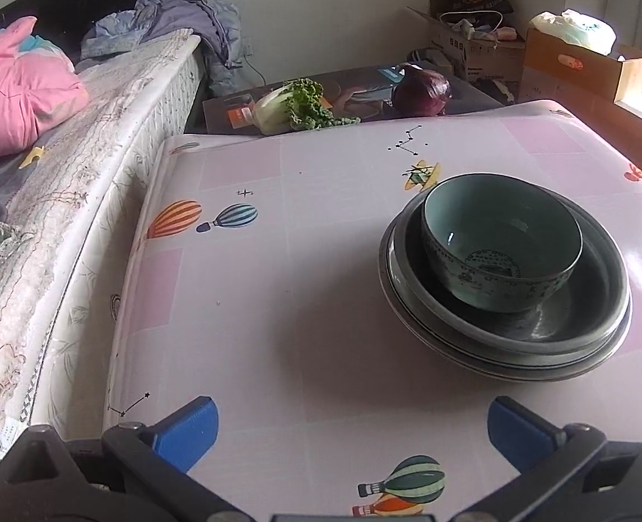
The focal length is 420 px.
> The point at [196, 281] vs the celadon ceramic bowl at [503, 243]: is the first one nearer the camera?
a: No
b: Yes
a
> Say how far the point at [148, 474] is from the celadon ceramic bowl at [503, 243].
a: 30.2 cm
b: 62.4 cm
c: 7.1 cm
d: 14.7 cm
a
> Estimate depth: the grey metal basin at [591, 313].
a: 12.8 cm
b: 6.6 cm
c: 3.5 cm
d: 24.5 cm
d
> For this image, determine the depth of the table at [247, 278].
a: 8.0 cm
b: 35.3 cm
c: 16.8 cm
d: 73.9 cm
b
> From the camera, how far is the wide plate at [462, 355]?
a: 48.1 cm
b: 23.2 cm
b
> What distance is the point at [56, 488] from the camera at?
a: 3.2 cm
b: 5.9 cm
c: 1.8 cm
b
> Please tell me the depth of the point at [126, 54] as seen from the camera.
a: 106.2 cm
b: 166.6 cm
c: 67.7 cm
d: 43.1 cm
a
